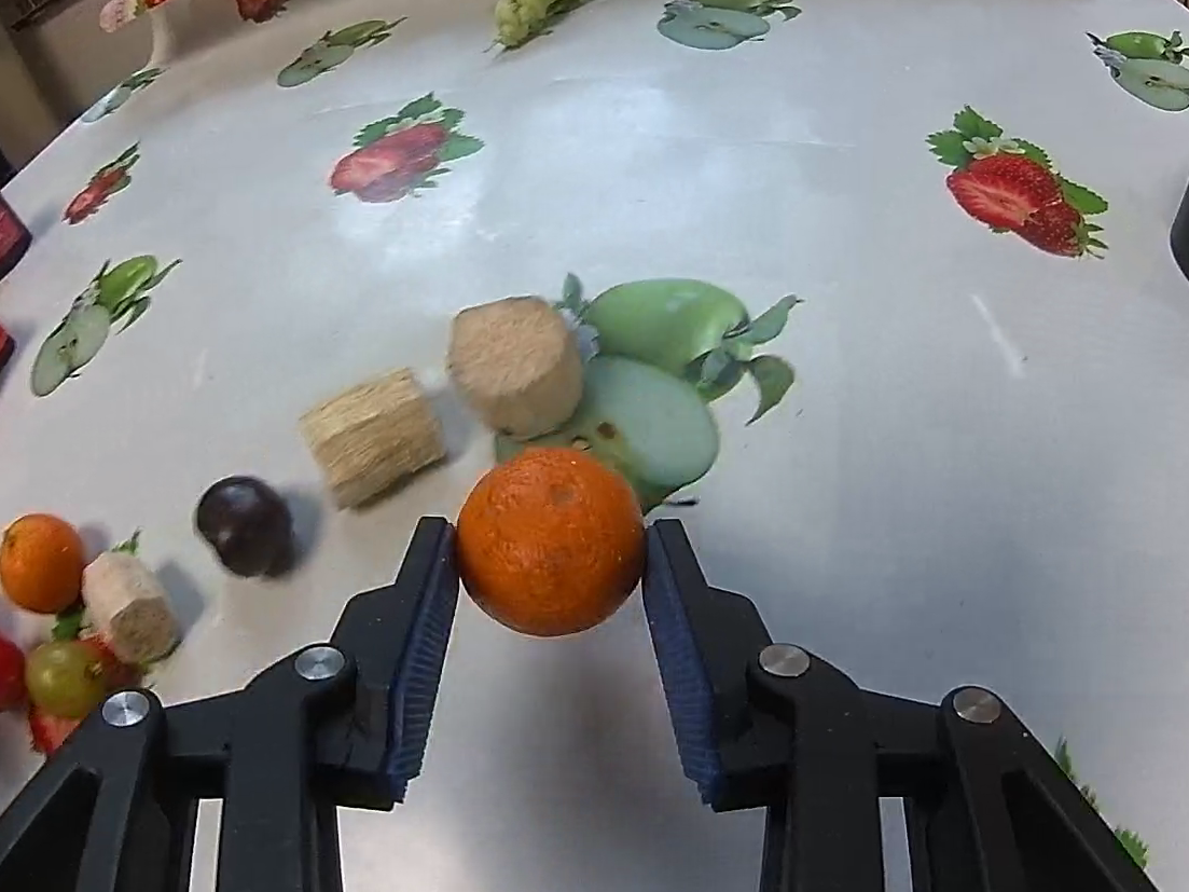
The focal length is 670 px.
<question>For a two-finger grasp, how wide is the orange at (x=549, y=531)? No need to be exact. Reply in plain English.</question>
<answer>Approximately 0.03 m.</answer>
